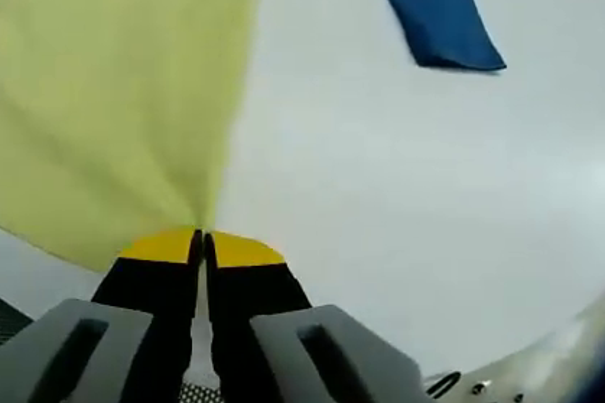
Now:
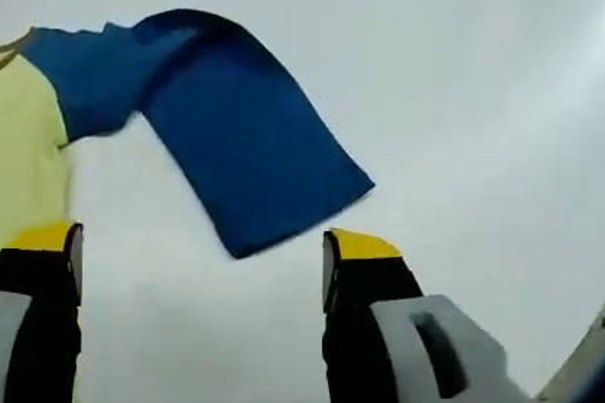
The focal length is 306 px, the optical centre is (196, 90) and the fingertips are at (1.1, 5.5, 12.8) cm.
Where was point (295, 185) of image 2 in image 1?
[458, 33]
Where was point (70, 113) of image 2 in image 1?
out of view
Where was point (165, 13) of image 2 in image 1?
out of view
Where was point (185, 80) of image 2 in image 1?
out of view
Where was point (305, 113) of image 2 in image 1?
out of view
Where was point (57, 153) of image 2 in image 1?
out of view
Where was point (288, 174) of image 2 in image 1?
[454, 23]
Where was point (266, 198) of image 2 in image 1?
[441, 30]
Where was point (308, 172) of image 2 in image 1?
[466, 30]
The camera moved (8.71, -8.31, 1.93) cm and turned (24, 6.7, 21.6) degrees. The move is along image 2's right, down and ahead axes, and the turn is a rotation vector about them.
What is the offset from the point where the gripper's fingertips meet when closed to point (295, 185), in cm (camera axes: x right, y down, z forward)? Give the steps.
In image 1: (458, 33)
Lens distortion: too large to triangulate
Depth ≈ 16.1 cm
Right of the camera ≈ 5.6 cm
Down from the camera ≈ 5.4 cm
From the fingertips = (right, down, depth) - fingertips = (5.6, 5.4, 16.1) - (1.1, 5.5, 12.8) = (4.5, -0.1, 3.3) cm
Would the fingertips close on that exact spot? no
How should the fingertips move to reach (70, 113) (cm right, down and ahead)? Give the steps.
In image 1: out of view, so can't triangulate
Depth ≈ 23.3 cm
Right of the camera ≈ -10.3 cm
Down from the camera ≈ 1.8 cm
From the fingertips = (right, down, depth) - fingertips = (-10.3, 1.8, 23.3) - (1.1, 5.5, 12.8) = (-11.4, -3.7, 10.5) cm
Would the fingertips close on that exact spot? no
